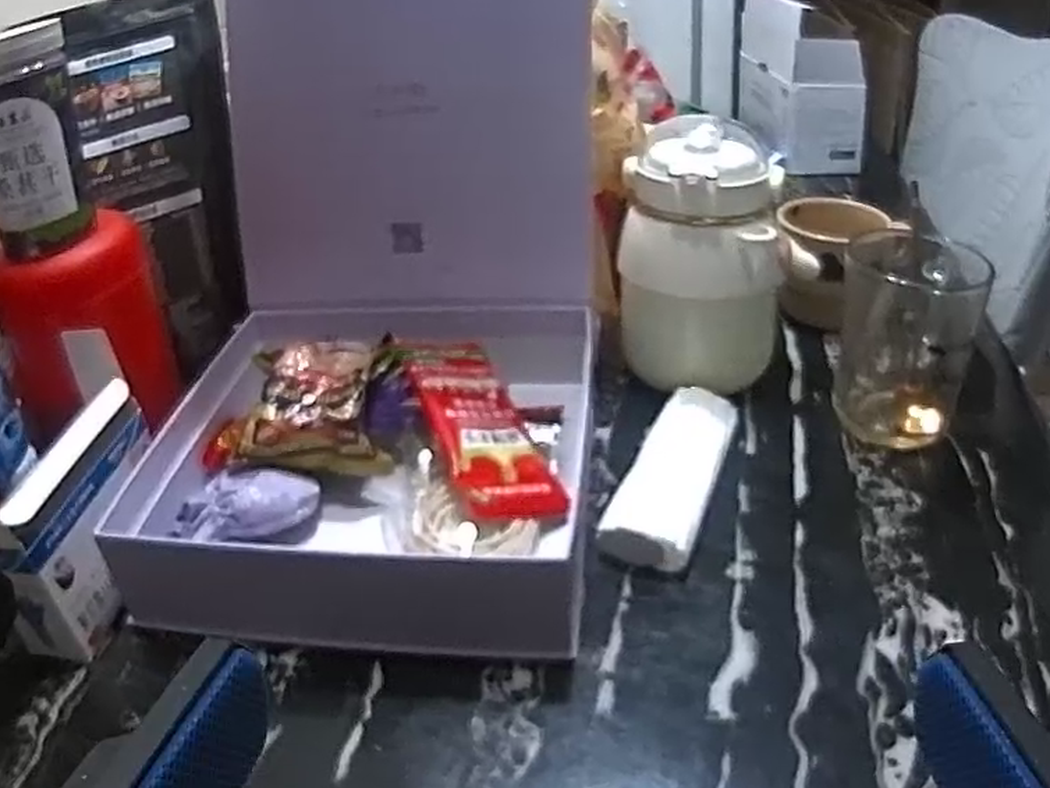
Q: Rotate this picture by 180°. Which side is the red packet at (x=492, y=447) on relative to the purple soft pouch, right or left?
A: Left
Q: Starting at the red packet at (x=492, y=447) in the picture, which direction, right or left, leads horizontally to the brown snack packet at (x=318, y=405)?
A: Left
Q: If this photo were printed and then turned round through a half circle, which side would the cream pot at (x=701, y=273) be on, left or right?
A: Left
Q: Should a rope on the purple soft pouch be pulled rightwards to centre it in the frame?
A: Yes
